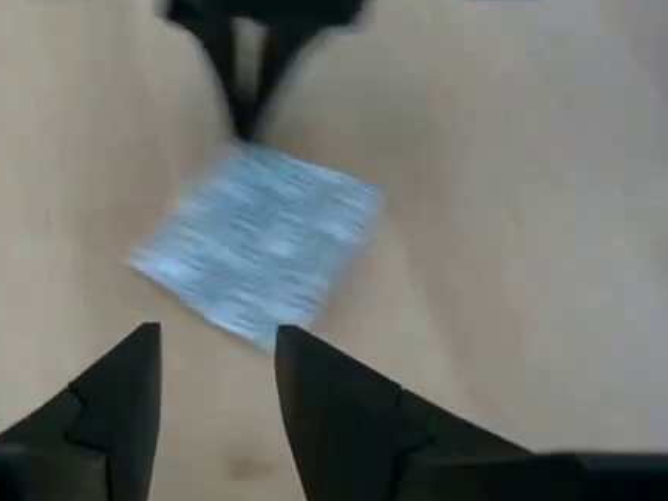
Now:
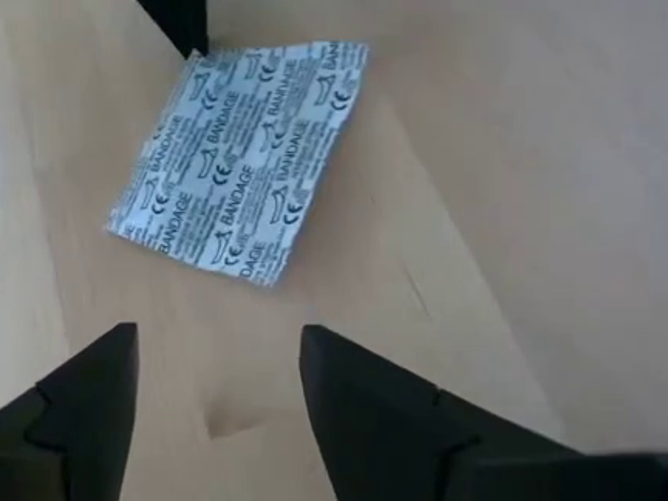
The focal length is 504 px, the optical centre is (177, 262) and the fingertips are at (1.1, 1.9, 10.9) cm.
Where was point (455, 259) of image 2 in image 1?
[428, 360]
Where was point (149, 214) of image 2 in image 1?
[177, 264]
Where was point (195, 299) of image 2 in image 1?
[211, 353]
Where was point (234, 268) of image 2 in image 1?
[249, 333]
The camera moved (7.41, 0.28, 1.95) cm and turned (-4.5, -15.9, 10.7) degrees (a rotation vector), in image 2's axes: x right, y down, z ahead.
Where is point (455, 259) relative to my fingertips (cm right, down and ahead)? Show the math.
In image 1: (428, 360)
Lens distortion: small
Corrected for the turn = (428, 360) rotated by (4.5, 15.9, -10.7) degrees = (647, 263)
Shift in x = 647 - 455 = 192 px
Pixels from centre = 647 - 177 = 470 px
Depth = (focal length * move right - pixels from centre * move ahead) / shift = (504 * 7.41 - 470 * 1.95) / 192 = (3734.64 - 916.5) / 192 = 2818.14 / 192 = 14.7 cm
Right of the camera = (x - centre x) * depth / focal length = (455 - 177) * 14.7 / 504 = 8.1 cm
Down from the camera = (y - centre y) * depth / focal length = (259 - 262) * 14.7 / 504 = -0.1 cm
From the fingertips = (right, down, depth) - fingertips = (8.1, -0.1, 14.7) - (1.1, 1.9, 10.9) = (7.0, -2.0, 3.8) cm
If I closed now, would that point be between the fingertips? no
